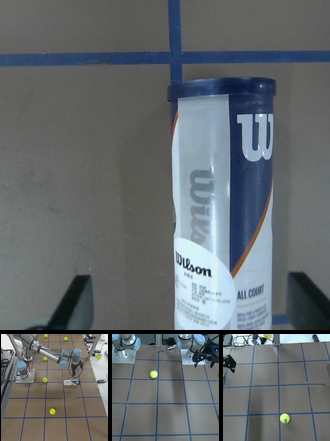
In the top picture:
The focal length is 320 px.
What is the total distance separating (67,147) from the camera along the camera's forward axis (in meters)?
0.27

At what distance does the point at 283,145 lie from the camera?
28.1 cm

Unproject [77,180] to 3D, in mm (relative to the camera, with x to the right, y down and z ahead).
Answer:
(-74, 13, 270)

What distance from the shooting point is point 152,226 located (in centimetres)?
28.0

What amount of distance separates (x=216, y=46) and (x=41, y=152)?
170 millimetres

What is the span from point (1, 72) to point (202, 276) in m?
0.22

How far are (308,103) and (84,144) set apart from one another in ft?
0.64

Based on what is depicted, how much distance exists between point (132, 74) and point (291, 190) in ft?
0.56

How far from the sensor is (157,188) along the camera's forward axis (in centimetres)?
27.6

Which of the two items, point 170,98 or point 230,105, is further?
point 170,98

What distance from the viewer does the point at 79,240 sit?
276 millimetres

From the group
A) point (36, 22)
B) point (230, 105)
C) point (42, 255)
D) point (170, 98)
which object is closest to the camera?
point (230, 105)

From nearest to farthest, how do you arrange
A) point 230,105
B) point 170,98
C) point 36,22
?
point 230,105
point 170,98
point 36,22

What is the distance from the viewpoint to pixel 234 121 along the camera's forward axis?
0.657 feet

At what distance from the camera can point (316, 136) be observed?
28.3cm

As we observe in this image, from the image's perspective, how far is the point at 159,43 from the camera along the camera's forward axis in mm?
263

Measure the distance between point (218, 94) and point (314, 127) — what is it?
0.422 feet

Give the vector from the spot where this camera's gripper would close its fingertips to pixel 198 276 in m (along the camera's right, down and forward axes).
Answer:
(0.012, 0.019, 0.060)

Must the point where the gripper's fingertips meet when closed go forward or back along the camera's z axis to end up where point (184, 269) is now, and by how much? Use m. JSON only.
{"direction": "forward", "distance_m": 0.068}

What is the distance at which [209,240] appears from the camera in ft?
0.70

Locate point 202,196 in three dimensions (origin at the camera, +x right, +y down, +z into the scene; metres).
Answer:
(0.025, 0.021, 0.212)

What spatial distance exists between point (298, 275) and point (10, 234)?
0.23 meters

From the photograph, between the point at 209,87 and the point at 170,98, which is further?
the point at 170,98

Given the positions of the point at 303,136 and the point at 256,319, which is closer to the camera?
the point at 256,319

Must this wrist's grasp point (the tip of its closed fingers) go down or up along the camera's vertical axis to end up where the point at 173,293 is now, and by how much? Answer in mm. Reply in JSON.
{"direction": "down", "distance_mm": 58}

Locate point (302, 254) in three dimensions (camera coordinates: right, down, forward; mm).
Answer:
(127, 83, 294)

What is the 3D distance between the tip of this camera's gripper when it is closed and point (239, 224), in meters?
0.06
